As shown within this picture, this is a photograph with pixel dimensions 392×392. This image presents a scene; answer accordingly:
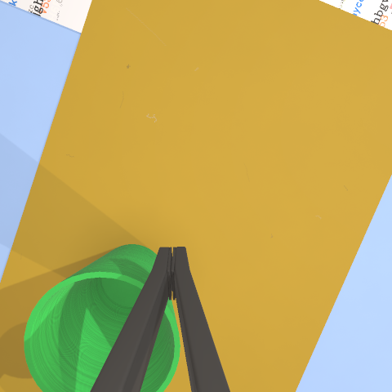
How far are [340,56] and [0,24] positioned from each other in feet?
0.884

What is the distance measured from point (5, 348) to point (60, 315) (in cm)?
12.3

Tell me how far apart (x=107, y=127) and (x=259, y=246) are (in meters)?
0.161

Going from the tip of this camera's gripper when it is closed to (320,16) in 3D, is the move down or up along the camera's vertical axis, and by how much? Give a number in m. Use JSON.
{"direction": "up", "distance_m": 0.175}

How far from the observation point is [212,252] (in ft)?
0.811

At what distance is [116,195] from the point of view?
0.779 ft

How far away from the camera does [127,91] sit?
230 millimetres

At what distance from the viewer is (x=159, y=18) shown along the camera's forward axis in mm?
226

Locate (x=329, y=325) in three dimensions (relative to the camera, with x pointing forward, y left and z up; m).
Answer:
(0.261, -0.117, -0.114)

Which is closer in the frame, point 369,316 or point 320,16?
point 320,16

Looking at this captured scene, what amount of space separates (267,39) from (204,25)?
5.1 centimetres

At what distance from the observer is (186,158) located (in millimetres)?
238

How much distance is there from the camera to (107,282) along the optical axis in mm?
240

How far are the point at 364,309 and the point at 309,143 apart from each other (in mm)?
154

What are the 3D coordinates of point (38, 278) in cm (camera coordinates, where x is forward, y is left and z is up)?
(24.0, 13.4, -7.0)

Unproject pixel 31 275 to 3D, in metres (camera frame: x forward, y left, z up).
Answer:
(0.240, 0.141, -0.067)

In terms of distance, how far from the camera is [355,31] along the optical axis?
0.236 m

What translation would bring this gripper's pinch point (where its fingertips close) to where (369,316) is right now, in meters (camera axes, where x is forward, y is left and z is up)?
(0.114, -0.164, -0.073)

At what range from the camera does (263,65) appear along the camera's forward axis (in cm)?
23.4

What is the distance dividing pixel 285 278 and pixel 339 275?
0.151 ft

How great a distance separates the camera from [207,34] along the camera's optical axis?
0.751ft
